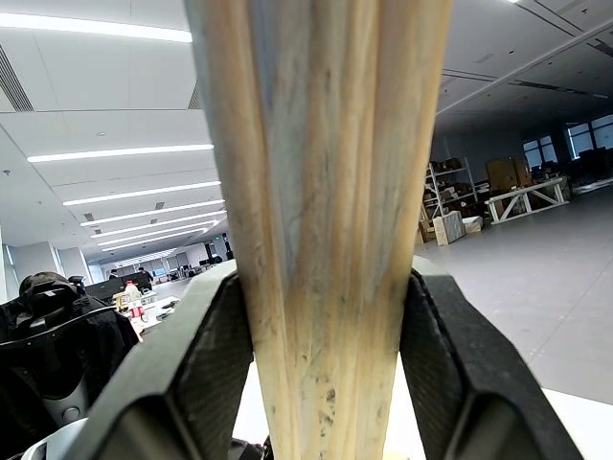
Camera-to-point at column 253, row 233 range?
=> About 6.8 centimeters.
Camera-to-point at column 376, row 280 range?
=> About 7.2 centimeters.
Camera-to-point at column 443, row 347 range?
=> About 5.7 centimeters.
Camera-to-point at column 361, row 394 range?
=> About 8.8 centimeters.
